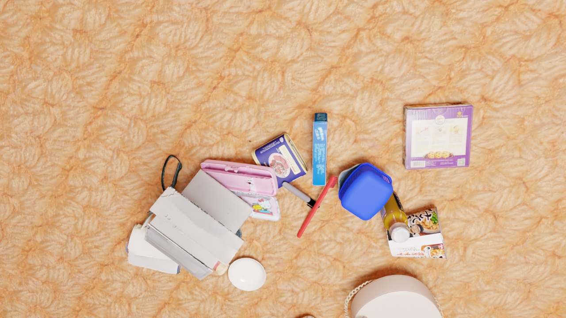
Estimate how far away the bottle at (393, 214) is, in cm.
92.2
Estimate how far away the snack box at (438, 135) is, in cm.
92.6
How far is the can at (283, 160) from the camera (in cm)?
97.5
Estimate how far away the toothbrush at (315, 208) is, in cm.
101.1
